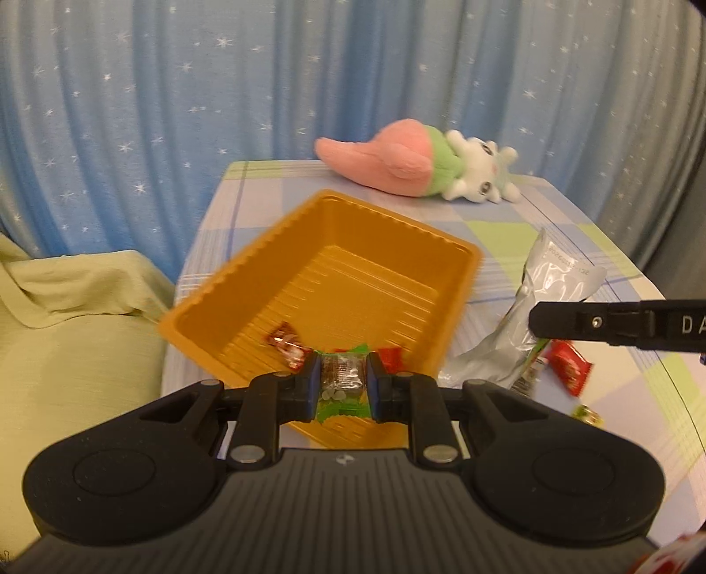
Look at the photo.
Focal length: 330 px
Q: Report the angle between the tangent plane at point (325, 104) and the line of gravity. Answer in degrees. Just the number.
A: 2
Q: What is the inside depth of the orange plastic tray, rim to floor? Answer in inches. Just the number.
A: 2.5
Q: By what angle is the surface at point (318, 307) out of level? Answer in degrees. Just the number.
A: 1
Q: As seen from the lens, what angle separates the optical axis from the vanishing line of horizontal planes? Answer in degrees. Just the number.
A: 44
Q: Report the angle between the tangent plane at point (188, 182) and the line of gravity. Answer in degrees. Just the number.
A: 2
